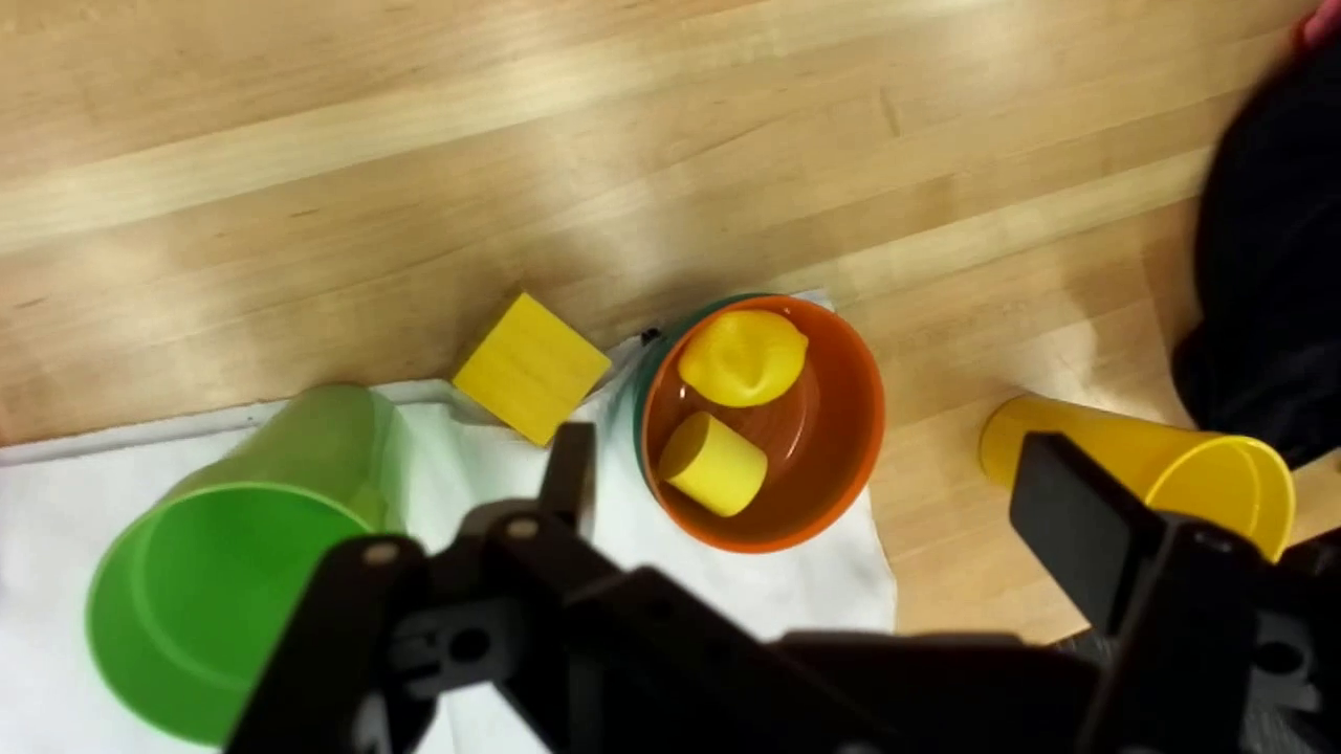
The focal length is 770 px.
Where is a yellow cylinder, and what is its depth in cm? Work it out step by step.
Pixel: (721, 470)
Edge pixels: (671, 436), (756, 493)
Size in the image = sqrt((756 - 671)**2 + (493 - 436)**2) = 102 px
Actual size ~ 5.0 cm
Depth = focal length * actual size / size in the image = 770 * 5.0 / 102 = 37.7 cm
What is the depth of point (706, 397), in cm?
35.9
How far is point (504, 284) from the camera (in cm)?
38.1
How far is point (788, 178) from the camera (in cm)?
40.6
